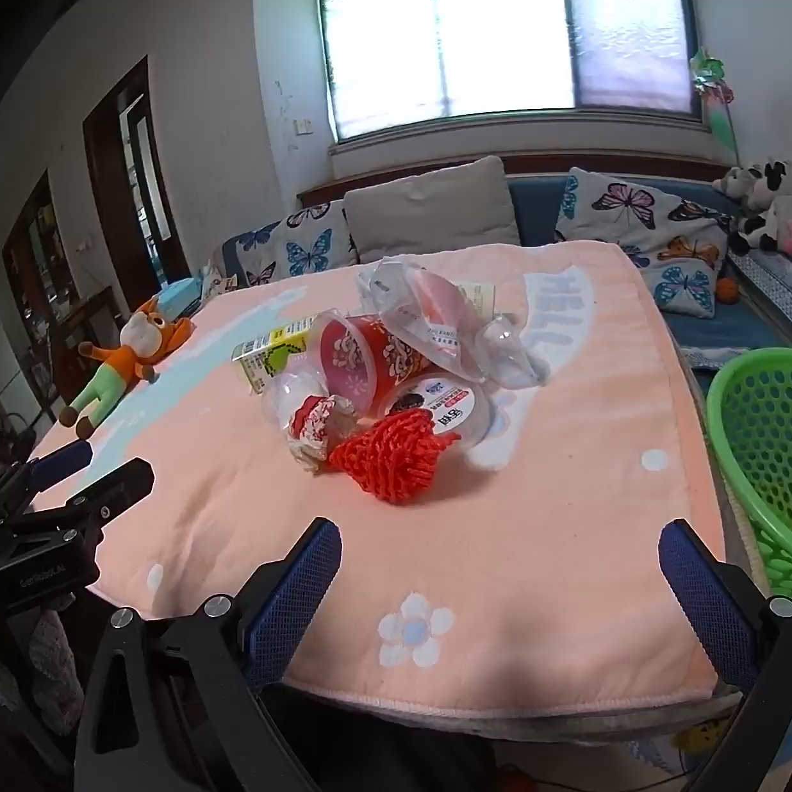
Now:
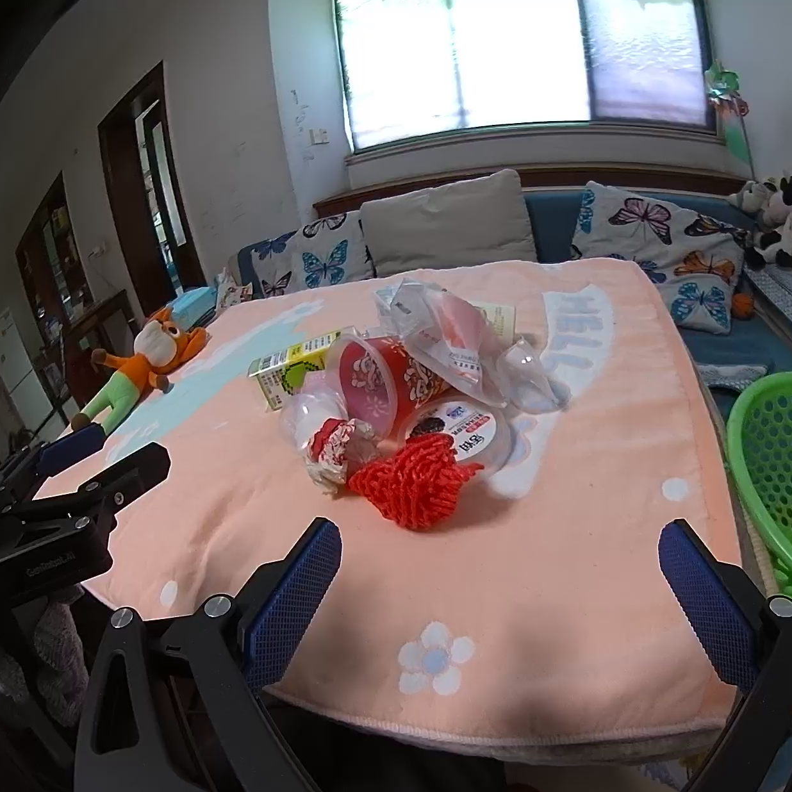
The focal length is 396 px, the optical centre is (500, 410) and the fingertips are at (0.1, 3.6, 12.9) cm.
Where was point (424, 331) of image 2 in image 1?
[403, 308]
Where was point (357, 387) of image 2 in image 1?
[338, 366]
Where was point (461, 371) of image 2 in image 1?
[440, 347]
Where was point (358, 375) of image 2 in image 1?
[339, 354]
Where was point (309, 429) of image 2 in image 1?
[290, 408]
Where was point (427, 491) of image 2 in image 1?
[405, 461]
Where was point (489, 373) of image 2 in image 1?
[468, 349]
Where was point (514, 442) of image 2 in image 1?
[493, 416]
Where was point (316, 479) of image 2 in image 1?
[298, 456]
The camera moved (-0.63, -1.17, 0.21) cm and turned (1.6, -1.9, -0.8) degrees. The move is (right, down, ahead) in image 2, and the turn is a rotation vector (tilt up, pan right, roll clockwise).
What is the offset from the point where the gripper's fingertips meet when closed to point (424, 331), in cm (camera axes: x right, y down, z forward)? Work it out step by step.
Same point in image 1: (403, 308)
Lens distortion: too large to triangulate
Depth by eye ≈ 30.5 cm
Right of the camera ≈ -6.0 cm
Down from the camera ≈ -6.3 cm
From the fingertips = (right, down, depth) − fingertips = (-6.0, -6.3, 30.5) − (0.1, 3.6, 12.9) = (-6.1, -9.9, 17.6) cm
Between the fingers? no
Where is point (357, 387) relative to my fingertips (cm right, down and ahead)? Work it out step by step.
Same point in image 1: (338, 366)
Lens distortion: too large to triangulate
Depth by eye ≈ 34.6 cm
Right of the camera ≈ -13.1 cm
Down from the camera ≈ -2.2 cm
From the fingertips = (right, down, depth) − fingertips = (-13.1, -2.2, 34.6) − (0.1, 3.6, 12.9) = (-13.2, -5.8, 21.7) cm
Between the fingers? no
